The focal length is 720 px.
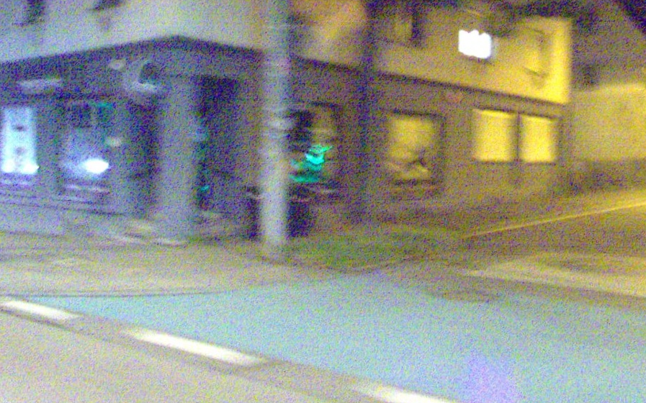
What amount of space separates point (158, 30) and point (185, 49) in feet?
2.26

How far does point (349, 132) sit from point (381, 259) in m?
5.68

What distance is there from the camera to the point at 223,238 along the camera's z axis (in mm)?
13983

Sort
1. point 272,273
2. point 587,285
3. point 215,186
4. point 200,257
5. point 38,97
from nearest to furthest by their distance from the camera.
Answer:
point 587,285, point 272,273, point 200,257, point 215,186, point 38,97

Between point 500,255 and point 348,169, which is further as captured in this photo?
point 348,169

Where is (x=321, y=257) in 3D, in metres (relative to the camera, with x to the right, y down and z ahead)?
(-0.02, 0.88, 11.75)

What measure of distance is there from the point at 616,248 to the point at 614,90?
2787cm

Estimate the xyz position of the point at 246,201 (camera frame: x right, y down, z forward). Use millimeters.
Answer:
(-1538, -14, 14504)

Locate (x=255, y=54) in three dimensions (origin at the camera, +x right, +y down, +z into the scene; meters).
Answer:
(-1.38, -2.91, 14.40)

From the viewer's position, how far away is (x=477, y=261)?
475 inches

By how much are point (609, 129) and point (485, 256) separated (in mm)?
29215

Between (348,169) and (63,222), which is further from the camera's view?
(348,169)

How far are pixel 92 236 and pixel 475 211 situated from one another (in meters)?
10.6

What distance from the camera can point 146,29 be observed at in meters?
13.6

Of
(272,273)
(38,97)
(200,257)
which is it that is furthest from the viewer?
(38,97)

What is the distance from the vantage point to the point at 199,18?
13.4 metres

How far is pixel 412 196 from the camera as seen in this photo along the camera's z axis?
18936mm

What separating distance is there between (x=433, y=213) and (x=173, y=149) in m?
8.77

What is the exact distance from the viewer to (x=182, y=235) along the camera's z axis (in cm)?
1334

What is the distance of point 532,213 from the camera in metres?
20.3

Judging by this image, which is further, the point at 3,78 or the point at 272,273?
the point at 3,78

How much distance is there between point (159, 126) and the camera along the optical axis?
1477cm

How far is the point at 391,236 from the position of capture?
43.4 feet
